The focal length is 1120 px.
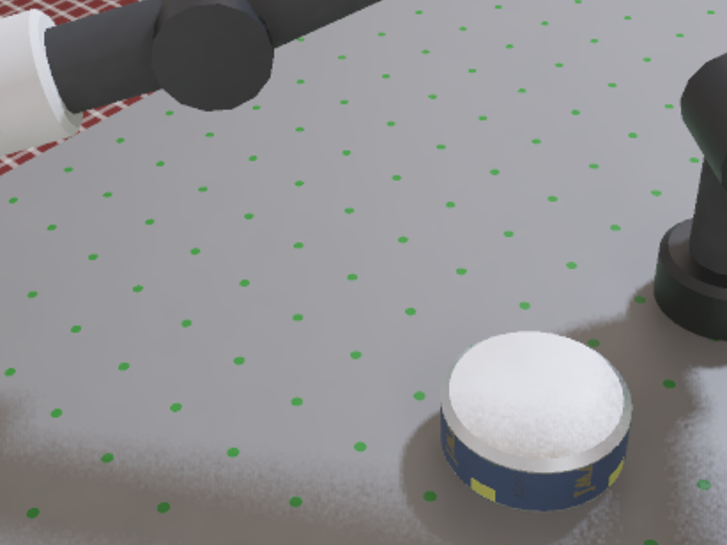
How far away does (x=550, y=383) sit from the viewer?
20.48 inches

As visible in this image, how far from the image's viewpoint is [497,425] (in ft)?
1.648

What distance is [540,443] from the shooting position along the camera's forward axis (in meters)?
0.494

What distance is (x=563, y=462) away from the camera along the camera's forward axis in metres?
0.488

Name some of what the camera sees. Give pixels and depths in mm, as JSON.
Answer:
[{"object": "can", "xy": [535, 422], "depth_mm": 503}]

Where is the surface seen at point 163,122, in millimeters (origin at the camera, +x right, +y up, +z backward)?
(-137, 103, -761)

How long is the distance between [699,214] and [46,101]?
318 mm

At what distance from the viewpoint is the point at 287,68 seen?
0.809 metres

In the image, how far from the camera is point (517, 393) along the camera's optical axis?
0.516 metres

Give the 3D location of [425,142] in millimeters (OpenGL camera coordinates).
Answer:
(40, 84, -730)

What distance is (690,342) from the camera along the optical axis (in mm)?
585

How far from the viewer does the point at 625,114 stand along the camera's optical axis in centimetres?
74.4
